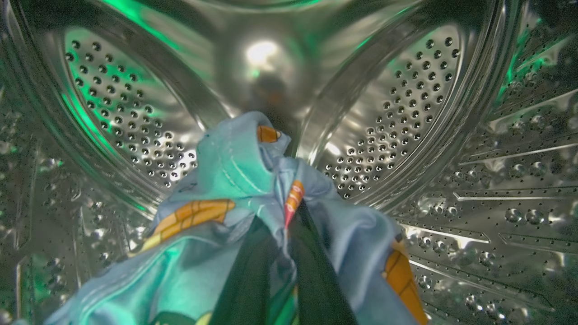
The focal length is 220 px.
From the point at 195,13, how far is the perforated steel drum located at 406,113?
26.6cm
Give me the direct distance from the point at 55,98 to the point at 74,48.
6.8cm
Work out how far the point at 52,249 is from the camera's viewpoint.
20.5cm
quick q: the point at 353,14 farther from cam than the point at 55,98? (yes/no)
no
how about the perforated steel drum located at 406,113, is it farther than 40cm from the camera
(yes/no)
no
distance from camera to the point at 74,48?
23.3cm
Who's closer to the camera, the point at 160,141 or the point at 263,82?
the point at 263,82
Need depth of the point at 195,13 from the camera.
21.0cm
